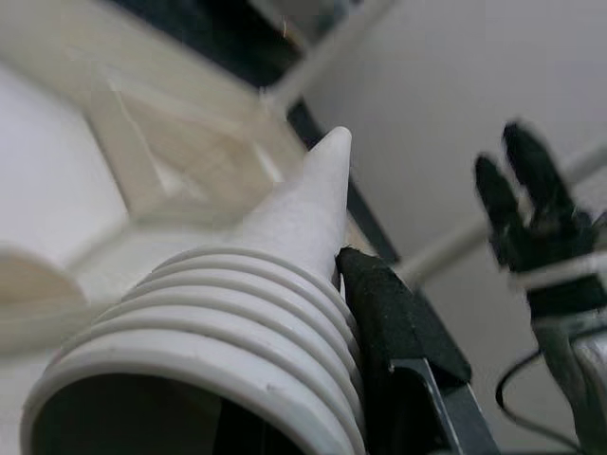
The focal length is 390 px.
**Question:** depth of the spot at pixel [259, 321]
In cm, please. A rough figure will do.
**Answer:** about 6 centimeters

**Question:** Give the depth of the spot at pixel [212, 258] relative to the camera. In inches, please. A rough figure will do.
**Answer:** about 3 inches

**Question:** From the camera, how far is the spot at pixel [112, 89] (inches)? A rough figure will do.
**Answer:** about 12 inches

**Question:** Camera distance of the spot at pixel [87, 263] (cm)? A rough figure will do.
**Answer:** about 22 centimeters

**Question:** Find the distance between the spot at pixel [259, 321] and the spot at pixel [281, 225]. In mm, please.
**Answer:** about 39 millimeters

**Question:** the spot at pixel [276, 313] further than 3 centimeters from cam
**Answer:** yes

